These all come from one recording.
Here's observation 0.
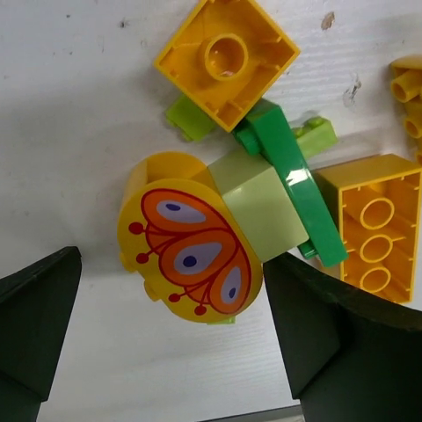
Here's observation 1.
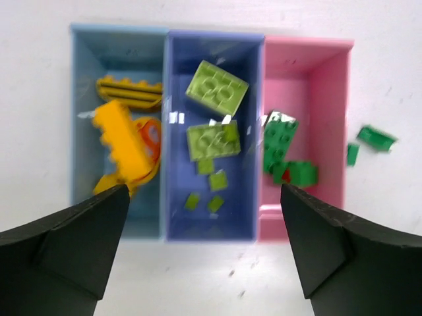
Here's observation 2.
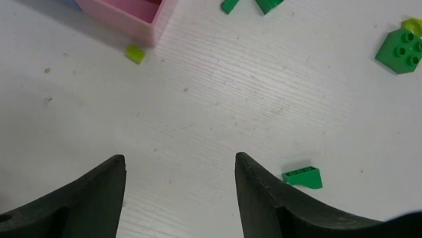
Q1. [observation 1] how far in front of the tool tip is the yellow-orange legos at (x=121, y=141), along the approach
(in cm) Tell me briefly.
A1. Estimated 6.1 centimetres.

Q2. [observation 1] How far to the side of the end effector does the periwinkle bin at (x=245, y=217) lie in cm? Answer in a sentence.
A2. It's 3.6 centimetres to the right.

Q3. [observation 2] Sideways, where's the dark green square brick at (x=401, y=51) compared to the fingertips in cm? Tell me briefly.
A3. Roughly 20.9 centimetres to the right.

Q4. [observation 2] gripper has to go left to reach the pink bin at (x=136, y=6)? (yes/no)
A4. yes

